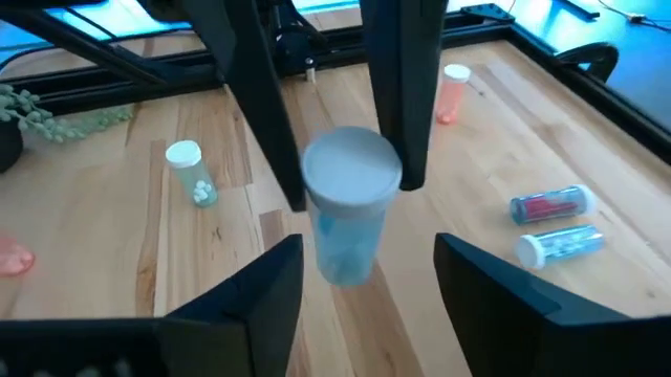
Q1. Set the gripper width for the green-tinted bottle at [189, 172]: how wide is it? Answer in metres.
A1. Roughly 0.024 m.

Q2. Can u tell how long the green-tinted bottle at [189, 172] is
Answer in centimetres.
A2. That's around 6.6 cm.

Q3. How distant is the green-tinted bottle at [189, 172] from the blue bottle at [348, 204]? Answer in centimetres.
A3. Somewhere around 23.8 cm.

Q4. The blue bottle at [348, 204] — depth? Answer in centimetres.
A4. The depth is 8.3 cm.

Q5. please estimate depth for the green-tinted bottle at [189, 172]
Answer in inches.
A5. It's roughly 11.1 in from the lens.

